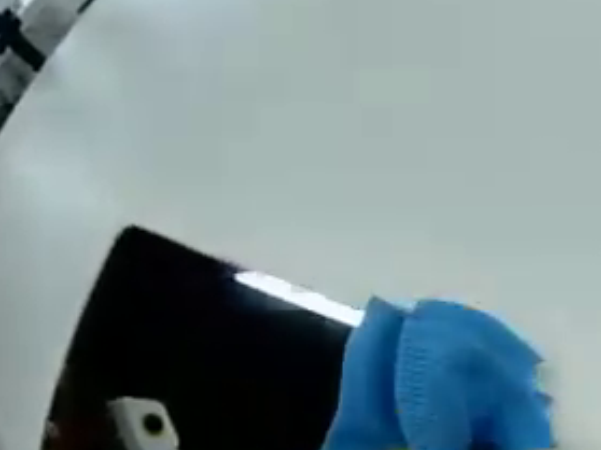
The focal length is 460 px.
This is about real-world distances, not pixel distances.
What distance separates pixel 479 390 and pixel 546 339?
0.140ft

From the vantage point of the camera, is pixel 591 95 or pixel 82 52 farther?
pixel 82 52

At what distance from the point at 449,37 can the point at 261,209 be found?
124mm

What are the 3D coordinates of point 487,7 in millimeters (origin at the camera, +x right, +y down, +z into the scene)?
(91, -116, 203)

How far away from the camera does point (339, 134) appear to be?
0.206 metres

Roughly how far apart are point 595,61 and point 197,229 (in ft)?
0.664

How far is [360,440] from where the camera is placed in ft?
0.377

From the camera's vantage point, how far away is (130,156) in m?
0.296

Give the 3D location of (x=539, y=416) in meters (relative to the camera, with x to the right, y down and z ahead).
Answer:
(0.059, 0.050, 0.097)

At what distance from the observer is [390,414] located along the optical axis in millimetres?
110

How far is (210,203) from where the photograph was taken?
0.228 m

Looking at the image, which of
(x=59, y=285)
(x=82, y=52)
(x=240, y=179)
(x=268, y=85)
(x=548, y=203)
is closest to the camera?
(x=548, y=203)

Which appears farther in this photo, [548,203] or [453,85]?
[453,85]

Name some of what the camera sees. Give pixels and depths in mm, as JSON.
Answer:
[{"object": "blue cleaning cloth", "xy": [442, 382], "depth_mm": 97}]

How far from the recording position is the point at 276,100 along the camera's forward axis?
24.2 centimetres

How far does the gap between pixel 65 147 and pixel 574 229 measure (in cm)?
40.0

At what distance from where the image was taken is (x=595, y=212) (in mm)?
132

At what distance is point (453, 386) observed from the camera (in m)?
0.096
